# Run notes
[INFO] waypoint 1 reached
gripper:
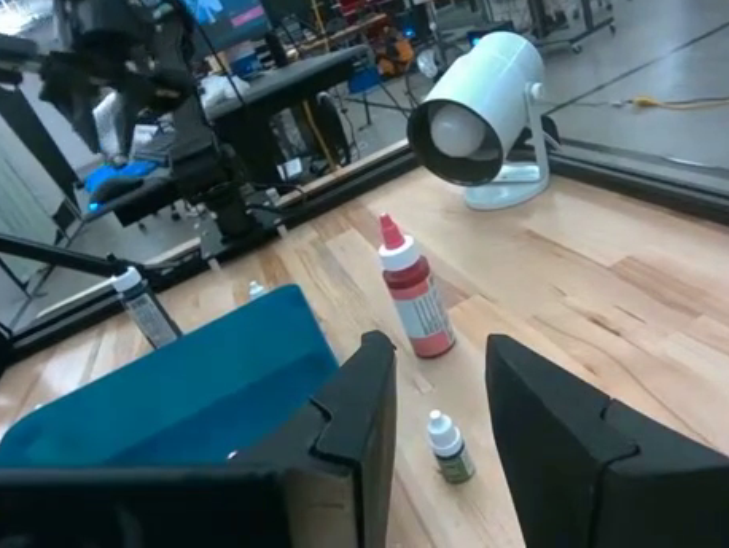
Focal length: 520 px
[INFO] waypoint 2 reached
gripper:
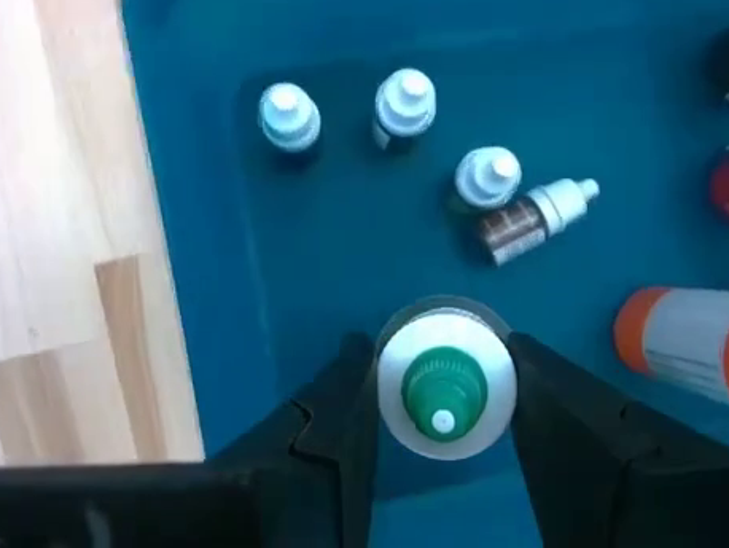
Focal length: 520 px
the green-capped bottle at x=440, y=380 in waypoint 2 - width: 0.6 inches
